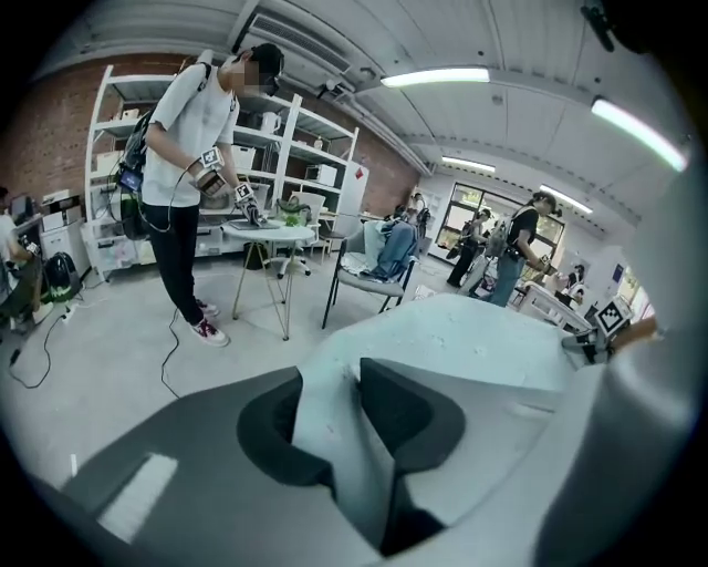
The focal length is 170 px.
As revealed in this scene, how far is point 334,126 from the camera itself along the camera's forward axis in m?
1.743

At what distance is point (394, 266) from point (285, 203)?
1495 mm

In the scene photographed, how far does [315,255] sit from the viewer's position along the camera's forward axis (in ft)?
8.395

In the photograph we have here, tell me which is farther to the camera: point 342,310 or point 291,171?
point 291,171

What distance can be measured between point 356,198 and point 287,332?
8.081 ft

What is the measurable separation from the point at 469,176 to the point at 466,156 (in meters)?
1.293

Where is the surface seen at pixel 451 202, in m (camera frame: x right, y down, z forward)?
(3.268, -2.538, 4.605)

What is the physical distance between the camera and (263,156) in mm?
1832

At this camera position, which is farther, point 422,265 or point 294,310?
point 422,265

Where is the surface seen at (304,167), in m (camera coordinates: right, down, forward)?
(-0.714, -1.777, 2.285)

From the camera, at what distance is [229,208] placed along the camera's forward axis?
1455 mm

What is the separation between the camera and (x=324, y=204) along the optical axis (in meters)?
2.526

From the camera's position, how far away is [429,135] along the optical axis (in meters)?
2.834

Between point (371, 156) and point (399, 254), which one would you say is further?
point (371, 156)

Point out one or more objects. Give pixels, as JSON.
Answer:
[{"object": "tablecloth", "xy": [475, 331]}]

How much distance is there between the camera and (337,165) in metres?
2.234

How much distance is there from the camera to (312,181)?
84.22 inches

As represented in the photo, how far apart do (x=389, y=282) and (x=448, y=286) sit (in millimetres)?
2419
